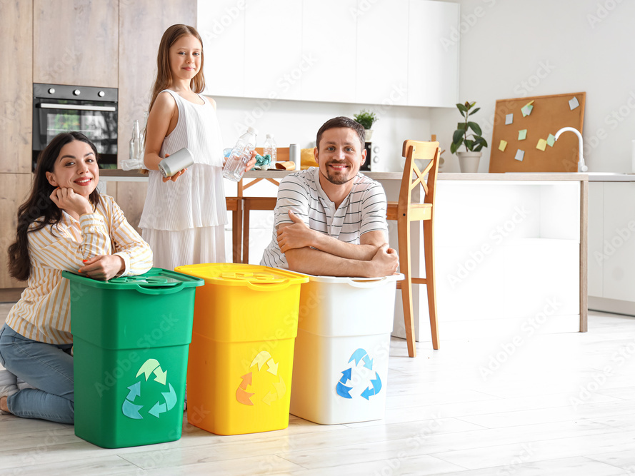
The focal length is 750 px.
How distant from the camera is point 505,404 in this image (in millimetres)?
2608

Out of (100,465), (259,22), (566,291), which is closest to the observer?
(100,465)

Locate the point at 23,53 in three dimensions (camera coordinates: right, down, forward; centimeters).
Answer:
(-179, -113, 460)

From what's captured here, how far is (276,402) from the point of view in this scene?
222cm

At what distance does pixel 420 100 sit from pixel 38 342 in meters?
4.66

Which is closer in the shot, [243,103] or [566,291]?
[566,291]

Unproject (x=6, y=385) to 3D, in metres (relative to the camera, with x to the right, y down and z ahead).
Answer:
(-0.97, 0.46, 2.34)

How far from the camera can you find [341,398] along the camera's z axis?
231cm

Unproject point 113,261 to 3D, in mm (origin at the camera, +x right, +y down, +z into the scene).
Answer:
(-547, 63, 2021)

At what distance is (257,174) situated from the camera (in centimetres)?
337

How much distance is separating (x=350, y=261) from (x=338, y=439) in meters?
0.55

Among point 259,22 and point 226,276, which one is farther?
point 259,22

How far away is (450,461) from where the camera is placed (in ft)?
6.55

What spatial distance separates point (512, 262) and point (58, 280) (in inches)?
98.3

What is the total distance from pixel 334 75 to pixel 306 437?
4.28m

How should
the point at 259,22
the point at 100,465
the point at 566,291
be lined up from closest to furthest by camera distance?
the point at 100,465 < the point at 566,291 < the point at 259,22

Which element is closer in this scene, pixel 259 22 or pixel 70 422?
pixel 70 422

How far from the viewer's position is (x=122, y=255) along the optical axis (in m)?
2.08

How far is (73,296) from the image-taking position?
2099 mm

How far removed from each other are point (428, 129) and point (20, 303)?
501cm

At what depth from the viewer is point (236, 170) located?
257 cm

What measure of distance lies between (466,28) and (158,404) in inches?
202

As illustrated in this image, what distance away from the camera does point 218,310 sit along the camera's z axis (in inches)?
83.4
